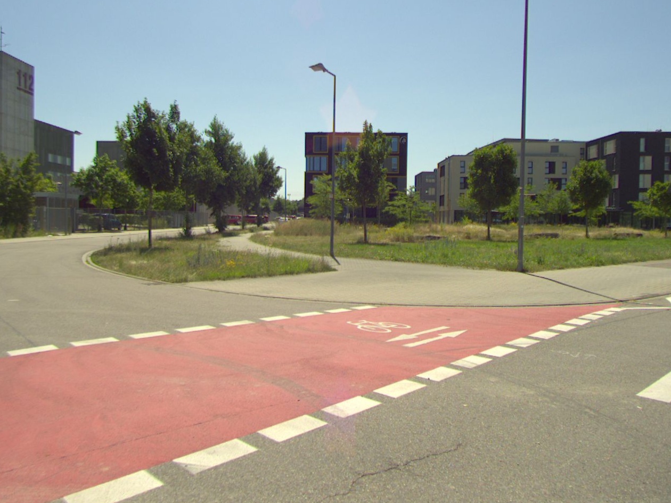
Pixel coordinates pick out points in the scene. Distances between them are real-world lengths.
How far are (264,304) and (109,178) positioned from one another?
42.2 m

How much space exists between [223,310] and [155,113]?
1634 cm

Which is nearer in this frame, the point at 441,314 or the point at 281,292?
the point at 441,314

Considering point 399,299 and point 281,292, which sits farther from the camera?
point 281,292

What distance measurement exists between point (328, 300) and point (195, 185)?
23748 mm

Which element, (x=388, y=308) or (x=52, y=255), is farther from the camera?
(x=52, y=255)

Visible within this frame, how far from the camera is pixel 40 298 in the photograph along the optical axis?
9.56 m

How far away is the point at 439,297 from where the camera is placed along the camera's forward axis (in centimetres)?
1072

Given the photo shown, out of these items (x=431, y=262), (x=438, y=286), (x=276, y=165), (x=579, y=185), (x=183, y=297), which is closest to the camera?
(x=183, y=297)

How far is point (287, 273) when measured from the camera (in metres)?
14.8

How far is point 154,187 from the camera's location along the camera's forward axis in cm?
2254

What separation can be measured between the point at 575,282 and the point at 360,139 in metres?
20.6

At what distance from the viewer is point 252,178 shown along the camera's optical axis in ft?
178

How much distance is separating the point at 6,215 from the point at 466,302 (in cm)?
3409

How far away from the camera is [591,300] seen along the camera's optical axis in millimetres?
10865

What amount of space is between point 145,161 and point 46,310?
46.7 ft

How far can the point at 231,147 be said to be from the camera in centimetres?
4223

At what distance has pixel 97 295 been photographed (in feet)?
33.3

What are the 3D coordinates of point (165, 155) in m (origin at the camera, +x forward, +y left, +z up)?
(21.73, 7.14, 3.91)

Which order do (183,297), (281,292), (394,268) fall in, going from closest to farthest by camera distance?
(183,297), (281,292), (394,268)

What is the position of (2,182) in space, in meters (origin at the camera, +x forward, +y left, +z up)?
(33.09, 21.72, 4.33)

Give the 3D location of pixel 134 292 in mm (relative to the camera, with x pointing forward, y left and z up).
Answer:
(10757, 4155, -814)

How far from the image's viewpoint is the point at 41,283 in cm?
1160
